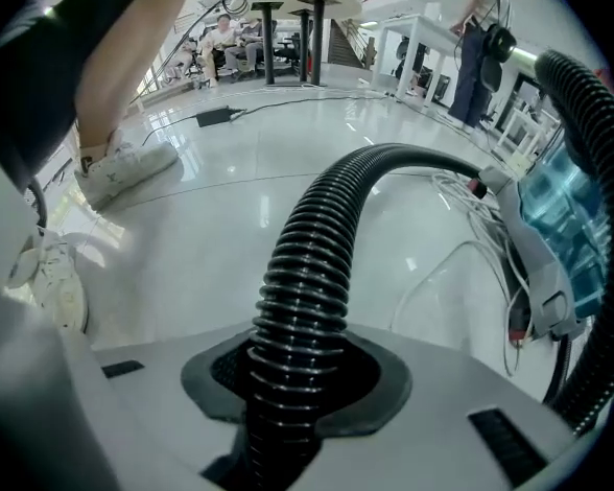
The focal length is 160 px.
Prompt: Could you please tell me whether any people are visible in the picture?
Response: Yes, there are people in view, including some seated in the background.

Prompt: Please compare the hose at (312, 280) and the spot at pixel (189, 170) and say which is nearer to the camera. Reply in plain English.
Response: The hose at (312, 280), it seems.

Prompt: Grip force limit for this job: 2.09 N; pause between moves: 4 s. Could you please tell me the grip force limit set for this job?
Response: 2.09 N

Prompt: How far apart are the spot at pixel (215, 195) and the hose at (312, 280) in real space, point to point? Reply in plain English.
Response: I'd say 22.3 cm.

Prompt: Farther one, the spot at pixel (277, 207) or the spot at pixel (211, 115)? Reply in plain English.
Response: I think the spot at pixel (211, 115).

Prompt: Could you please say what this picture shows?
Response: It is a wide-angle indoor view of a shiny pale floor with black ridged hoses in front, a translucent blue object on the right, someone's legs in white shoes on the left, and people and tables in the background.

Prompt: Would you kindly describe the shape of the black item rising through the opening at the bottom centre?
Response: It is a long, ridged tube that curves over to the right.

